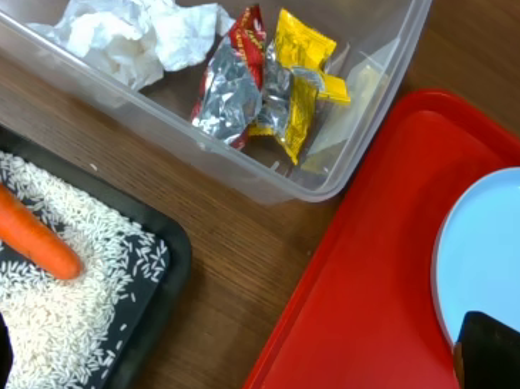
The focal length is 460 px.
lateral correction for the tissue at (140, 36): left
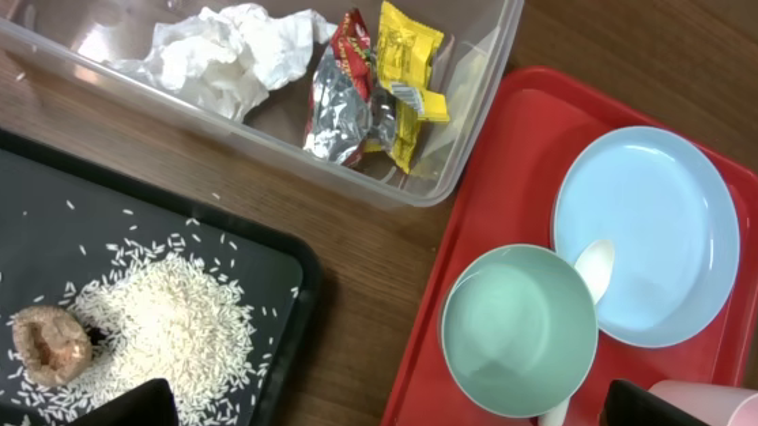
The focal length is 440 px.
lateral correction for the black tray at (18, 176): left
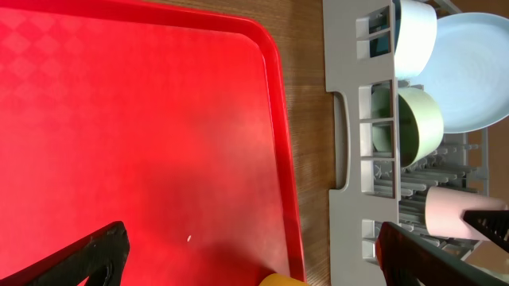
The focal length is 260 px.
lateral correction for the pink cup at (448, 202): right
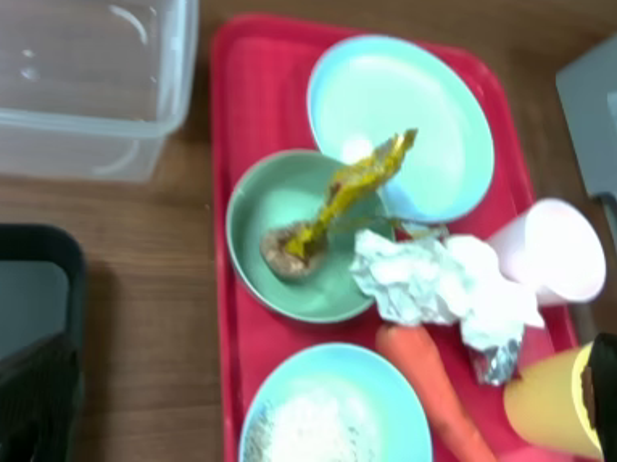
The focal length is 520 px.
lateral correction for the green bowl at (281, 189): left
